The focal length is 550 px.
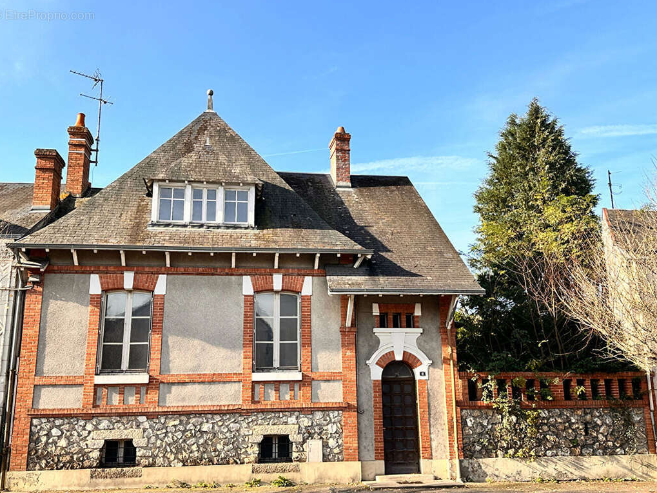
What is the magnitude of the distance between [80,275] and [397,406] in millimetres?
7739

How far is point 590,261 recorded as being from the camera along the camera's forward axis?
1346 cm

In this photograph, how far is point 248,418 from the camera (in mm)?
11783

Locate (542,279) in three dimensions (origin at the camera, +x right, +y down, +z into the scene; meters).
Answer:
(5.39, 0.83, 13.78)

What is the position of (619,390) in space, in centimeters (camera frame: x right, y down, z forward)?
(700, 346, 1315)

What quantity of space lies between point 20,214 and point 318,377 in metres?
8.49

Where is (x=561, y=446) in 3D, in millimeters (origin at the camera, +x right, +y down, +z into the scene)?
(5346, 4607, 12533)

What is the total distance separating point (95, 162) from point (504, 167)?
13.8 meters

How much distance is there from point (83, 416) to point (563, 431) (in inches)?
419

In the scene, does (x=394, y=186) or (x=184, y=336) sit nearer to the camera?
(x=184, y=336)

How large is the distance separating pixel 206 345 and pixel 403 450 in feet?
16.6

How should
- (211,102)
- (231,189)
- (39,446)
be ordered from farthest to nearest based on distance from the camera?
(211,102)
(231,189)
(39,446)

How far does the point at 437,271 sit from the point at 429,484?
185 inches

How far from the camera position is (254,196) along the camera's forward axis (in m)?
13.0

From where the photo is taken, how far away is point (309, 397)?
12082 mm

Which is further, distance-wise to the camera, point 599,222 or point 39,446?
point 599,222

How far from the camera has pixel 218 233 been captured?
41.4 ft

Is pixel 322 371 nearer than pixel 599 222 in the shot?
Yes

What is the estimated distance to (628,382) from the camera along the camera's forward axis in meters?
13.1

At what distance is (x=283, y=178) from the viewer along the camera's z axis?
1604cm

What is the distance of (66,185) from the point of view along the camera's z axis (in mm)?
14639

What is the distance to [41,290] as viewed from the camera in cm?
1183

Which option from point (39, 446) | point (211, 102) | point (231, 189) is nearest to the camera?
point (39, 446)
